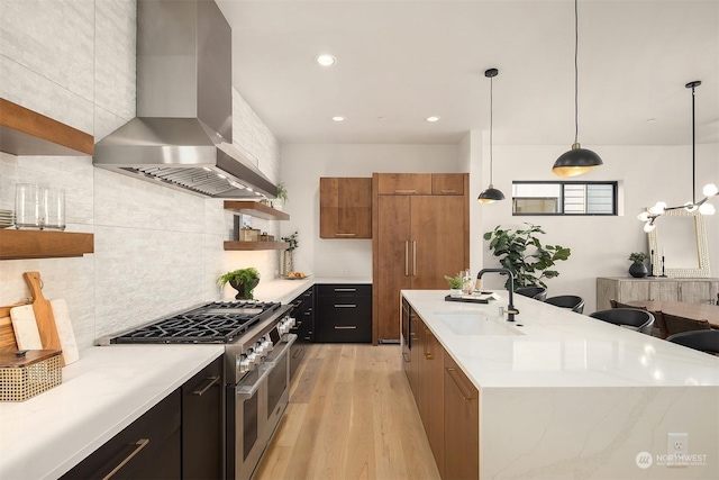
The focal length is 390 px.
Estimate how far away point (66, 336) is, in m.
1.526
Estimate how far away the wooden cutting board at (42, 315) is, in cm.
144.7
